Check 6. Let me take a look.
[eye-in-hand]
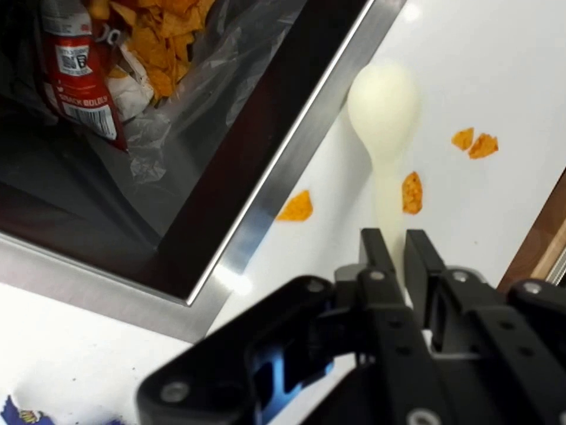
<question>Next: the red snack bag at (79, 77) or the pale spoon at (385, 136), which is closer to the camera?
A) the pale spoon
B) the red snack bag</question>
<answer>A)</answer>
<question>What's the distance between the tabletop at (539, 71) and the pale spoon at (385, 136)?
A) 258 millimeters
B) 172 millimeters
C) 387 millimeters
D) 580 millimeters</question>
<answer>B)</answer>
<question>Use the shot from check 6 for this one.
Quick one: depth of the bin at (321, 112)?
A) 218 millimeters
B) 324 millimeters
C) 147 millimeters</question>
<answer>A)</answer>
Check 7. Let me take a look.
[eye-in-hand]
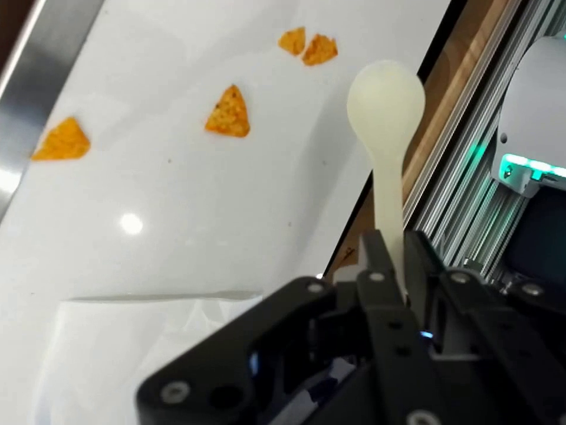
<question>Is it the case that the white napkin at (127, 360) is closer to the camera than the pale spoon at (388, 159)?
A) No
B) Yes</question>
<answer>A)</answer>
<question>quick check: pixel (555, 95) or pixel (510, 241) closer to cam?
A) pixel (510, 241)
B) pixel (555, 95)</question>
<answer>B)</answer>
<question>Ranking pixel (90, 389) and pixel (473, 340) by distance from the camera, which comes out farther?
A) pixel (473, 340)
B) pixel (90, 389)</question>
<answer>B)</answer>
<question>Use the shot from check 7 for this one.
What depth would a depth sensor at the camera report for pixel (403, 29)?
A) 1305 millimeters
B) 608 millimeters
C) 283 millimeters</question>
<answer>C)</answer>
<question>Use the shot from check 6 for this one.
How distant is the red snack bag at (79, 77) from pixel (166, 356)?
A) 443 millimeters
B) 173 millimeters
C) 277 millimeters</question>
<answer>C)</answer>
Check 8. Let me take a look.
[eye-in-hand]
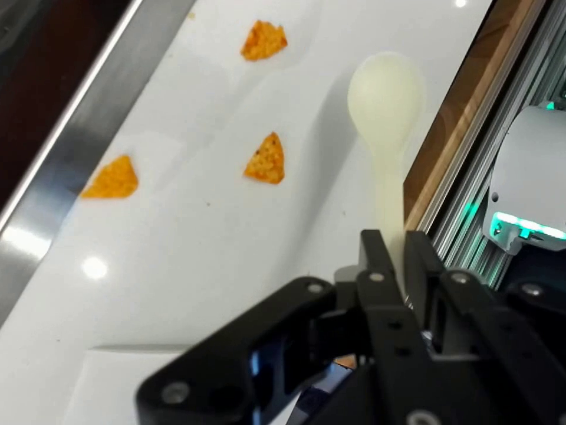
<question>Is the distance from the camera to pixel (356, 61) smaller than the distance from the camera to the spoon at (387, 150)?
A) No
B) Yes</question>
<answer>A)</answer>
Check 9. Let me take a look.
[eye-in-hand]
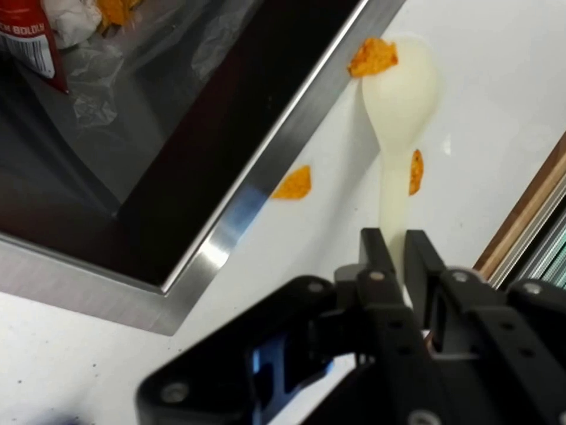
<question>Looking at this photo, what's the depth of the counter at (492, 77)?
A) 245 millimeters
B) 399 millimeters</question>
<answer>A)</answer>
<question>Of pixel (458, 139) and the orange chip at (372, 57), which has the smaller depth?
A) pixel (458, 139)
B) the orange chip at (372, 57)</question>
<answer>B)</answer>
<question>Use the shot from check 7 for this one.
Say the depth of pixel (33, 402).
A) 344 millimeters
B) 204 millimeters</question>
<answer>B)</answer>
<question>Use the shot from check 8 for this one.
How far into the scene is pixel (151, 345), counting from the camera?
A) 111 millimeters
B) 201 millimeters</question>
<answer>B)</answer>
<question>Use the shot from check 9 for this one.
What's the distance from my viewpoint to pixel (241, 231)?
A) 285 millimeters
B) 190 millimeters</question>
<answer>B)</answer>
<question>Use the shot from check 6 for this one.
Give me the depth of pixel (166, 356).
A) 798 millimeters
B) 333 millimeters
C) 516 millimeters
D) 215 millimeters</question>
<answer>D)</answer>
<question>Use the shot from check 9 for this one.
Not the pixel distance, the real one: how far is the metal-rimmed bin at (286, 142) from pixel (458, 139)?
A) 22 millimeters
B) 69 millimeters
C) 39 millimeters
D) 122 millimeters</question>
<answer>D)</answer>
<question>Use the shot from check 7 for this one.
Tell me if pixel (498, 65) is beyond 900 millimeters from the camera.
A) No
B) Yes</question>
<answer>A)</answer>
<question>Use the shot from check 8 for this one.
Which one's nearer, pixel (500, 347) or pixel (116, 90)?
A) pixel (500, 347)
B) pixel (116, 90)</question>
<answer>A)</answer>
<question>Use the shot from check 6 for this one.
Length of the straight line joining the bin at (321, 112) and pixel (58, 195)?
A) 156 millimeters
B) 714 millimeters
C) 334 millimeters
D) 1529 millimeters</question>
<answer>C)</answer>
